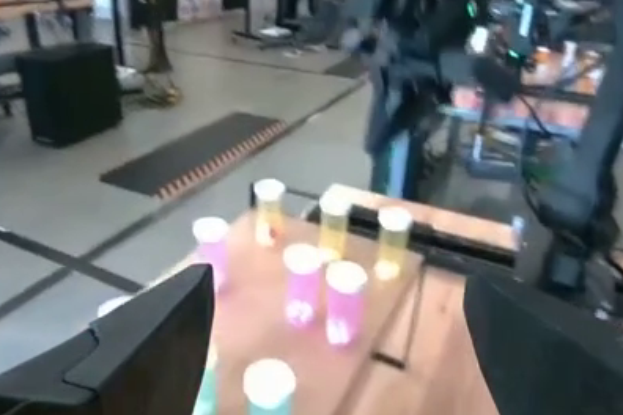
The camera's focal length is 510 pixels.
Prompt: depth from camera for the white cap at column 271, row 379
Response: Around 27.6 centimeters.

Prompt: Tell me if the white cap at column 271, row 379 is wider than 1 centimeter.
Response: Yes.

